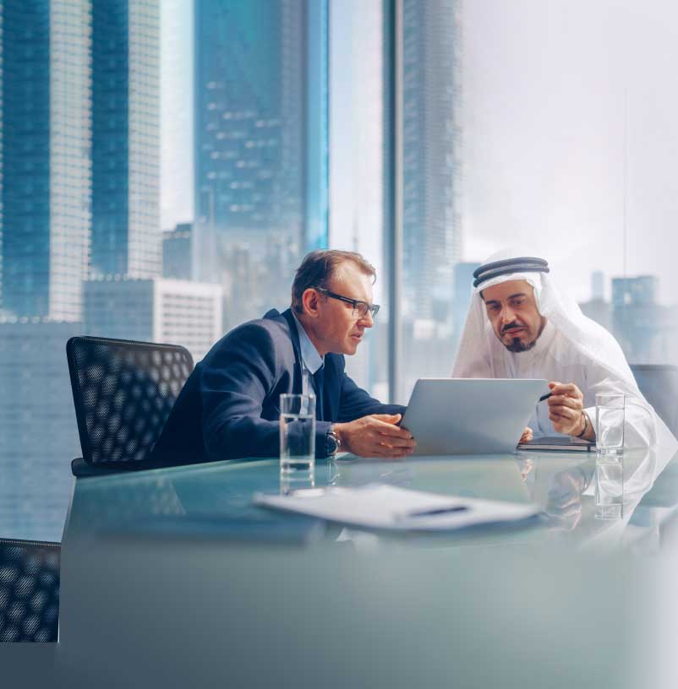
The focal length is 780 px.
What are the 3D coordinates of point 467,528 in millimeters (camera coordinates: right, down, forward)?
(150, 215, 905)

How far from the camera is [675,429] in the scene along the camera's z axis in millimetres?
2615

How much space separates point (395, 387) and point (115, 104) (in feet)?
6.81

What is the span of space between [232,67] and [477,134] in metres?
1.37

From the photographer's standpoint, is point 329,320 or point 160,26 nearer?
point 329,320

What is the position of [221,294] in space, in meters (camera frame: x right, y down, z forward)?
(-0.62, -0.27, 4.12)

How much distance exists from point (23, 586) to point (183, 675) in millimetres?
938

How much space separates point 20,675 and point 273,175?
3454 mm

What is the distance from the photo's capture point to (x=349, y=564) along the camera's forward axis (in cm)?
81

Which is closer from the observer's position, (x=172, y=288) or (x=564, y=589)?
(x=564, y=589)

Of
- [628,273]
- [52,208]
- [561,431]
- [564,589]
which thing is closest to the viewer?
[564,589]

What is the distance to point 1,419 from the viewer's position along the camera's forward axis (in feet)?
13.3

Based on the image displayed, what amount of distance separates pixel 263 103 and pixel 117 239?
105 cm

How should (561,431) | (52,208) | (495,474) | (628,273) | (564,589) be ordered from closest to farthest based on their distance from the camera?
(564,589) → (495,474) → (561,431) → (628,273) → (52,208)

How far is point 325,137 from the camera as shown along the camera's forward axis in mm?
4102

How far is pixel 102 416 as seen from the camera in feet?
6.68

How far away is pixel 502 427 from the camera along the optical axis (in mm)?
1773

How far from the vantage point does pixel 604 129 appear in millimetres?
3414

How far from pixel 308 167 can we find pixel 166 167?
75 centimetres

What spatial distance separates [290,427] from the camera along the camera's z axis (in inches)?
54.4

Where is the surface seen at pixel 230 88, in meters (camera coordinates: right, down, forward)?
(-0.58, -1.36, 4.12)

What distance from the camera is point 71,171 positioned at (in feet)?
13.4

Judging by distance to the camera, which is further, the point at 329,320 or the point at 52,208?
the point at 52,208
